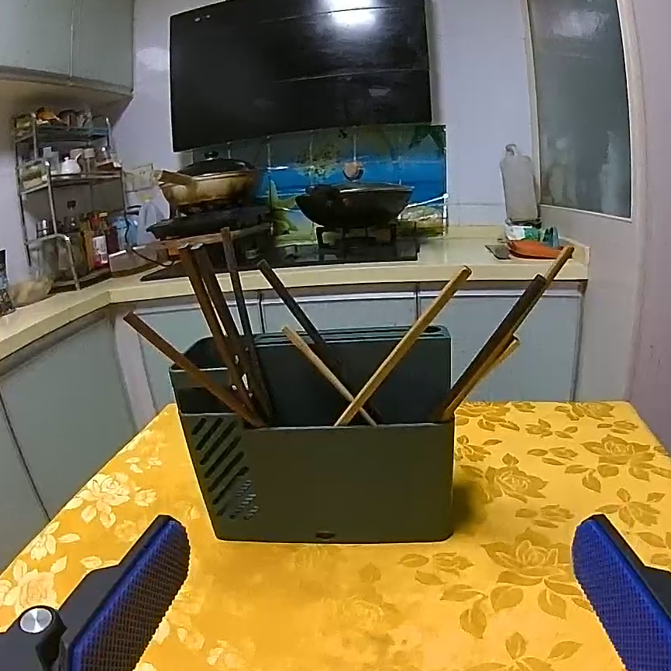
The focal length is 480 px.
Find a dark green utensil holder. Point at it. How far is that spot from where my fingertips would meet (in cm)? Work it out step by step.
Where the fingertips would meet: pixel (380, 520), depth: about 12.9 cm
Dark green utensil holder: pixel (302, 478), depth: about 35.9 cm
Forward = object depth - fingertip depth = 35.9 - 12.9 = 23.0 cm
Right of the fingertips: about -5.8 cm
Down from the fingertips: about 3.2 cm
Total distance = sqrt(forward^2 + right^2 + down^2) = sqrt(23.0^2 + (-5.8)^2 + 3.2^2) = 23.9 cm
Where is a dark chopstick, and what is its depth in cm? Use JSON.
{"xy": [135, 321], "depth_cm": 27.7}
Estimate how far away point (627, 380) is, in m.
0.793
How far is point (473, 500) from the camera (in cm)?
43.0
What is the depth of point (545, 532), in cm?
37.7
